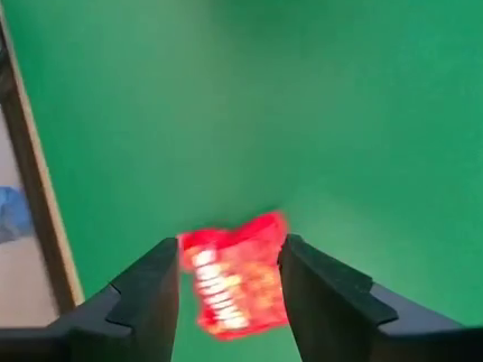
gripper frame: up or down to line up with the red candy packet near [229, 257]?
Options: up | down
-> down
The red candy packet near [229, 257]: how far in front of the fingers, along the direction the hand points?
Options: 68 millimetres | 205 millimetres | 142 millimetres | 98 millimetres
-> 98 millimetres
